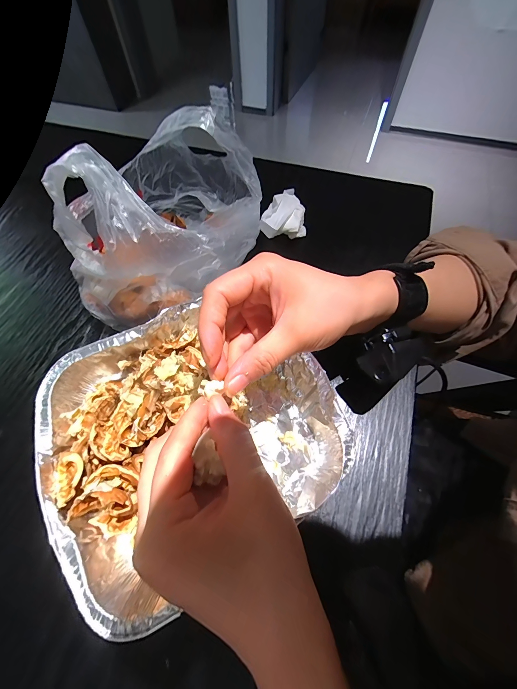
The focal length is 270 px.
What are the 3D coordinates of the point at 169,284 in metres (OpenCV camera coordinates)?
(-0.091, -0.061, 0.277)

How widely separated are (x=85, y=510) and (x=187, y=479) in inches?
5.29

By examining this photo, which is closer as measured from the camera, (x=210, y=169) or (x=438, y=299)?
(x=438, y=299)

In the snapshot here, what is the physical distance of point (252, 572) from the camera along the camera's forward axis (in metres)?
0.12

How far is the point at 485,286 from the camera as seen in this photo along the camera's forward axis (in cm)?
25.3

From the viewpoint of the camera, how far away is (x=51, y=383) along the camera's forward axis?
0.783 ft

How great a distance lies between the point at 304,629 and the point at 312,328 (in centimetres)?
14.2

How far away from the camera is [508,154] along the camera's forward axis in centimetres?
160.1

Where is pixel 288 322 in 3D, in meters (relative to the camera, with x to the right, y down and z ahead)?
(0.019, -0.014, 0.171)

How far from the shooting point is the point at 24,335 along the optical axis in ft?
1.02

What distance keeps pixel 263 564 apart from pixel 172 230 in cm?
22.5

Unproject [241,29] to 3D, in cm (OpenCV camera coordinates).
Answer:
(-10.3, -191.9, 166.0)

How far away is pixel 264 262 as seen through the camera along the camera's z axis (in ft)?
0.57

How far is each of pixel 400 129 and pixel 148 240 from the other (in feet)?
7.17

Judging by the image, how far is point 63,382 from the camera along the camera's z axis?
9.64 inches

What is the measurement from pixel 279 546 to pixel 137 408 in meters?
0.15

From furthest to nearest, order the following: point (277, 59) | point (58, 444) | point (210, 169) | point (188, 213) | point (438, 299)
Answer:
point (277, 59) > point (188, 213) > point (210, 169) > point (438, 299) > point (58, 444)

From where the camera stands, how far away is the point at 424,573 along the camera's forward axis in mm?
293

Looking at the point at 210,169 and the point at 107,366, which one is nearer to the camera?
the point at 107,366

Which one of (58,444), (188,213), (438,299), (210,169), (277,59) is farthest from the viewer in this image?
(277,59)

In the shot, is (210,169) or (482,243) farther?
(210,169)

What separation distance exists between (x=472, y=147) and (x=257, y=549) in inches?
93.67

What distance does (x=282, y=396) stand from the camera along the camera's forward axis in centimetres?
26.5
